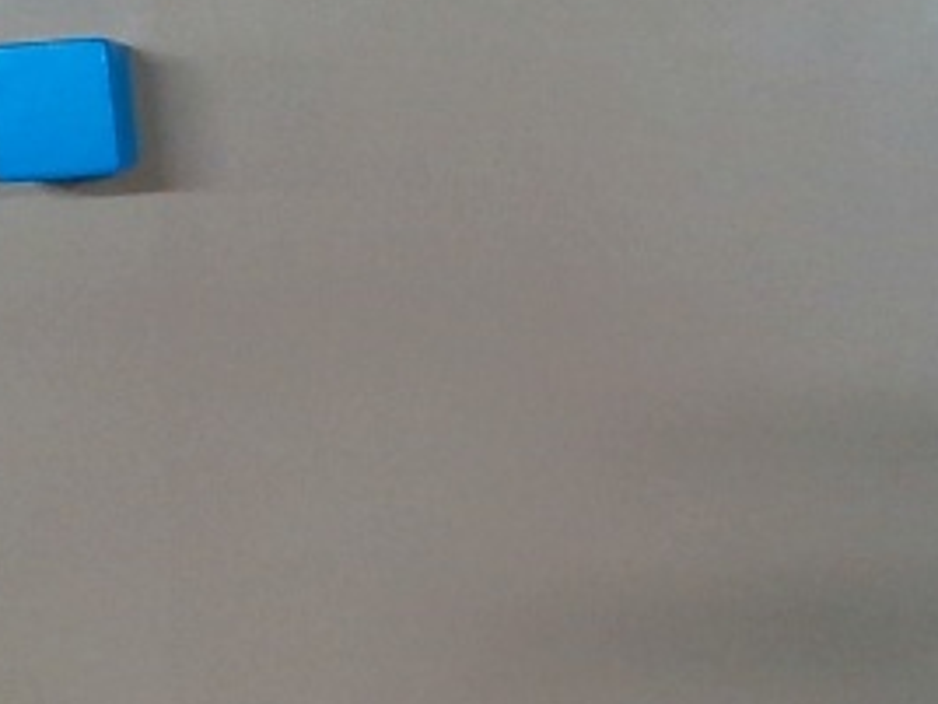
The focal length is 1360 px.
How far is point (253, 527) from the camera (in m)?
0.591
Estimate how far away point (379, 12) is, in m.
0.537
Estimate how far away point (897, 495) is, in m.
0.586
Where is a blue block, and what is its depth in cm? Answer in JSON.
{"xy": [54, 96], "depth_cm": 50.0}
